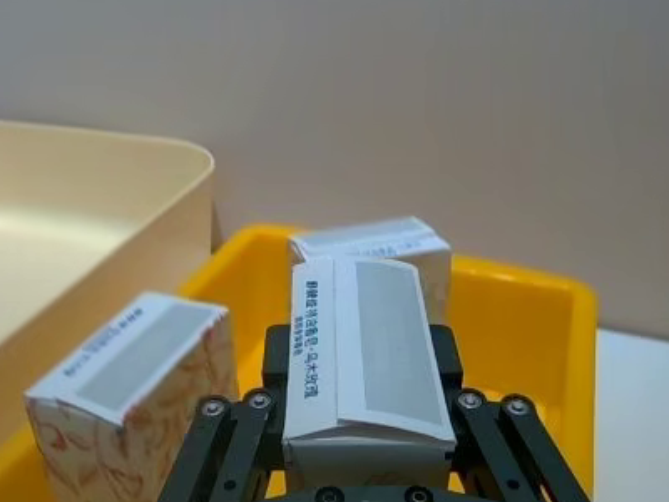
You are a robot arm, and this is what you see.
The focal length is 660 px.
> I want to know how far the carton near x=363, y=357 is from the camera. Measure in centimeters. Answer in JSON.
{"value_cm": 15.1}
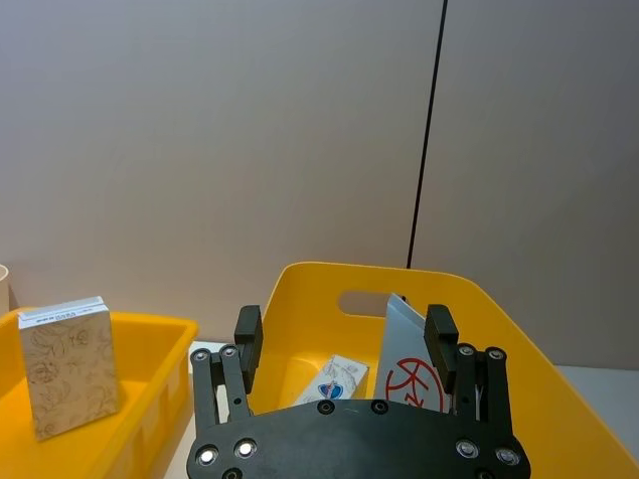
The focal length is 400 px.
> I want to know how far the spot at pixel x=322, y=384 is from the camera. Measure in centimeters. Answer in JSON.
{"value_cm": 37.9}
